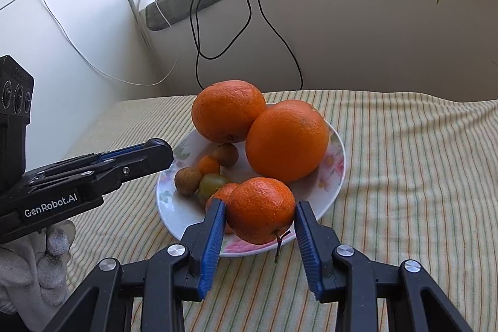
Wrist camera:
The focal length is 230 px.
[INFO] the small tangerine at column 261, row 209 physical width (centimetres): 4
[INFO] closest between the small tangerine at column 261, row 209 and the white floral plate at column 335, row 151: small tangerine
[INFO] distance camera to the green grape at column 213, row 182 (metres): 0.19
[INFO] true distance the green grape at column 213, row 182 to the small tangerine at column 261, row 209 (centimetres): 9
